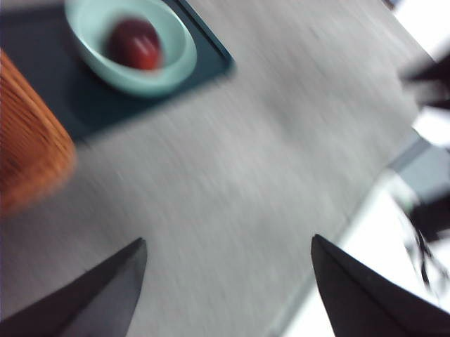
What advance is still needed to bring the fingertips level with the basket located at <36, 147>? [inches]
around 5.3 in

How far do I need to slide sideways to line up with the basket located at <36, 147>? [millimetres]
151 mm left

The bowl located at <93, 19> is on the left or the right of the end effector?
left

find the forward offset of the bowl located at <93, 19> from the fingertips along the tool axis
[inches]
around 10.9 in

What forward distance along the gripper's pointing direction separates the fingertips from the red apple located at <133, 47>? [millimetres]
around 242 mm

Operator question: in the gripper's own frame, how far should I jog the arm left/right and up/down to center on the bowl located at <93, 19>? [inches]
5.9 in left, then 4.0 in up

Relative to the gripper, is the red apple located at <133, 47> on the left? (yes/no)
yes

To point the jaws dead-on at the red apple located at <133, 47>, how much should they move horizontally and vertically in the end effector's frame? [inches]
3.9 in left, then 2.9 in up

